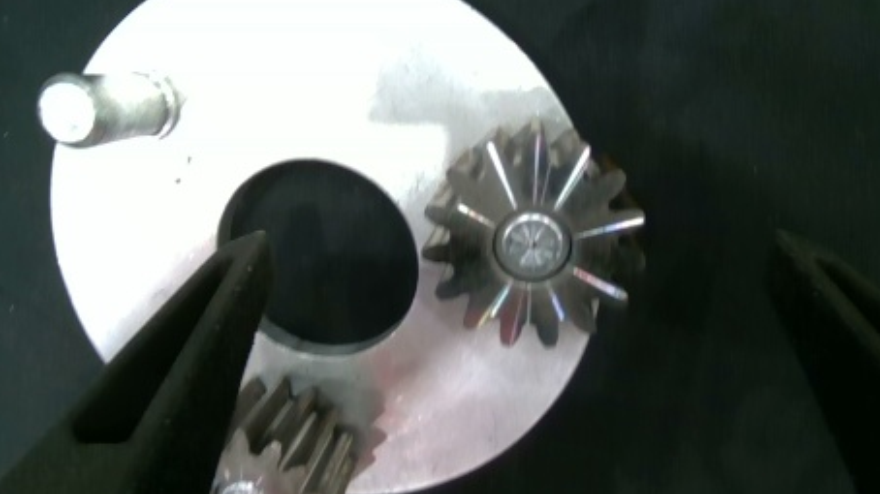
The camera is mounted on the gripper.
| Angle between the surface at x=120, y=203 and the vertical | 87° |
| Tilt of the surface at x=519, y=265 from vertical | 81° |
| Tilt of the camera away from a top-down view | 18° |
